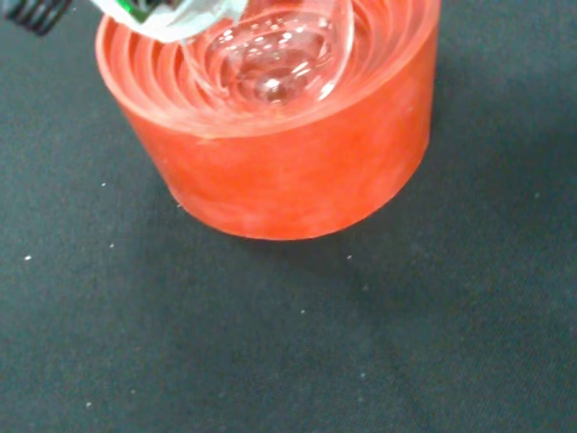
Input: At which pixel can you see the stand, and how far away, in m? Format: JSON
Output: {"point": [288, 171], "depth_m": 0.140}
